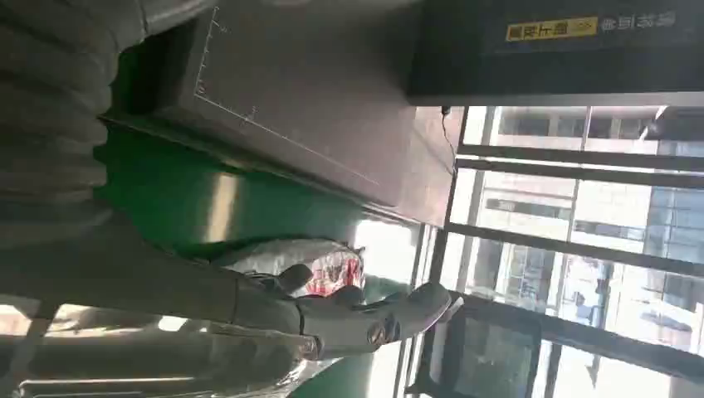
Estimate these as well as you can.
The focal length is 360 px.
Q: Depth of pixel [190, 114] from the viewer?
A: 8.2 inches
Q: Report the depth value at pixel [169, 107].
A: 7.9 inches
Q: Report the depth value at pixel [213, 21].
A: 8.1 inches
